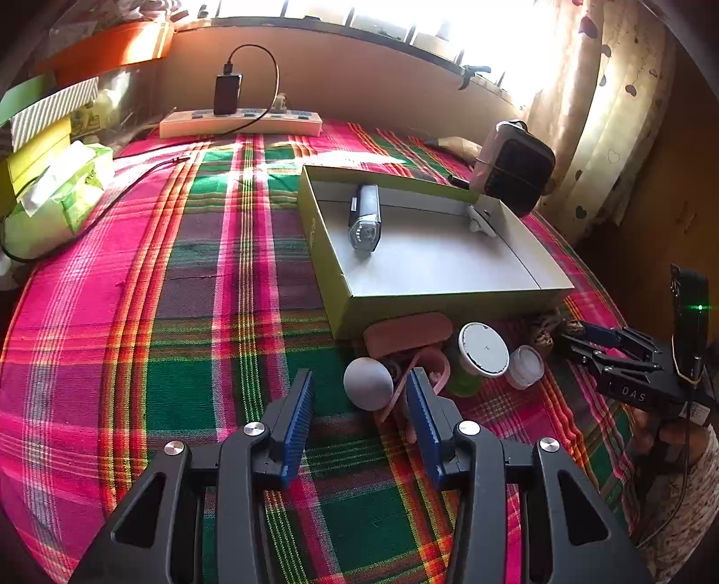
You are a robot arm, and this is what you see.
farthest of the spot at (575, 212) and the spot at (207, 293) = spot at (575, 212)
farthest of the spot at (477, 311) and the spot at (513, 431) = spot at (477, 311)
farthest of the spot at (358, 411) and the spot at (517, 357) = spot at (517, 357)
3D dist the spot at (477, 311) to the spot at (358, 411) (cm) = 10
